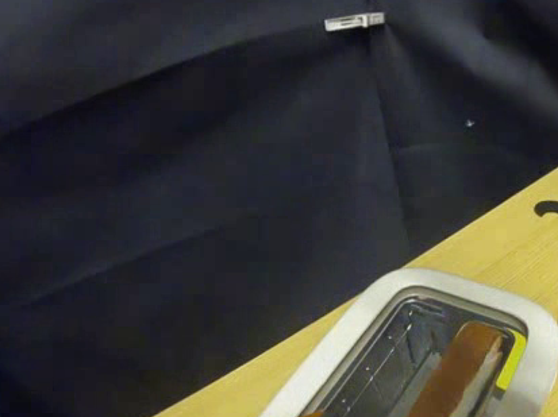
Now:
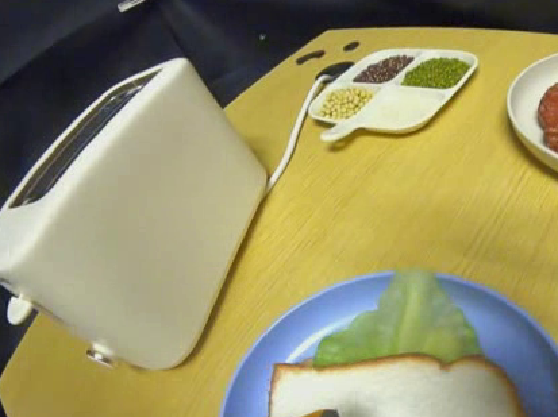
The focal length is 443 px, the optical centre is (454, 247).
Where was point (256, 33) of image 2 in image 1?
[469, 120]
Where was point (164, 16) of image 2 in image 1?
[370, 55]
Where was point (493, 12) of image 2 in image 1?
out of view
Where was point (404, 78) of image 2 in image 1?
out of view
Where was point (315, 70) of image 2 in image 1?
out of view
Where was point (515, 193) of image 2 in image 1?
out of view
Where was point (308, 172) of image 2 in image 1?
out of view
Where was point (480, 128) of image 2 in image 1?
out of view
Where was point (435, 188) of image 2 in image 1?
out of view
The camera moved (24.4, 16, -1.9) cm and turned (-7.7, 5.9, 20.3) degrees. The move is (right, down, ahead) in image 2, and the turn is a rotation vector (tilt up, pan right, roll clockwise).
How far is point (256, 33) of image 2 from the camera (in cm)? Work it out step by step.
Same point in image 1: (469, 120)
Lens distortion: too large to triangulate
Estimated depth ≈ 73.1 cm
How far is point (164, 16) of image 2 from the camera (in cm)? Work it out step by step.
Same point in image 1: (370, 55)
Lens distortion: too large to triangulate
Estimated depth ≈ 65.6 cm
